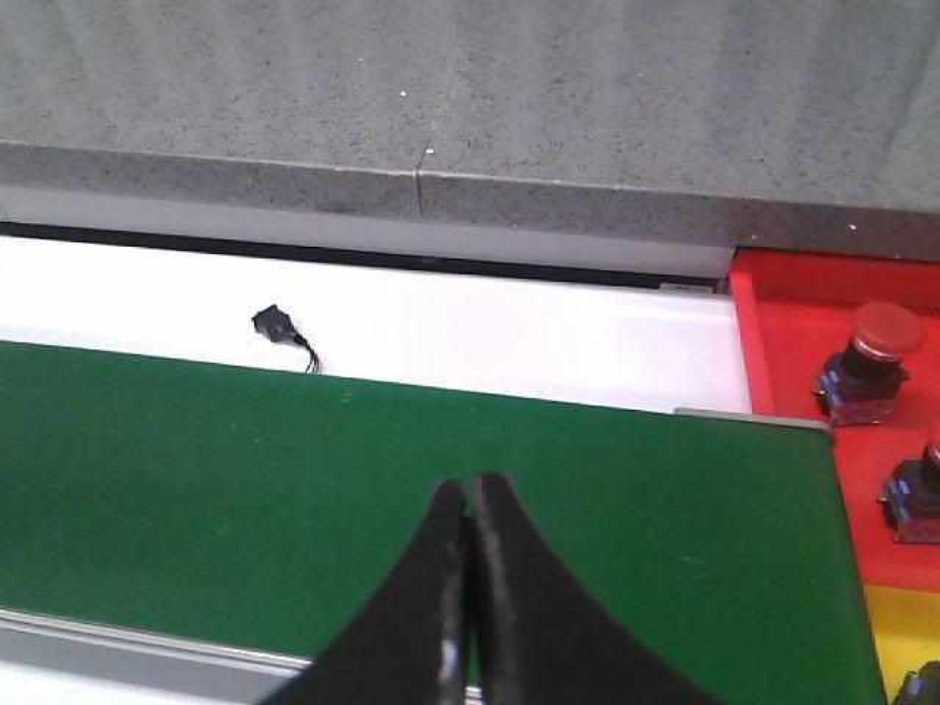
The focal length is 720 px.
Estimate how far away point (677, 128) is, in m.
0.524
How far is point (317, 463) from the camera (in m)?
0.356
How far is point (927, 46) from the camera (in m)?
0.613
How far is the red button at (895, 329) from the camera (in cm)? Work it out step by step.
True size ≈ 3.7 cm
Edges: (854, 329), (924, 329)
Size in pixels = 924 - 854 = 70 px
Depth = focal length × true size / size in pixels = 720 × 3.7 / 70 = 38.1 cm
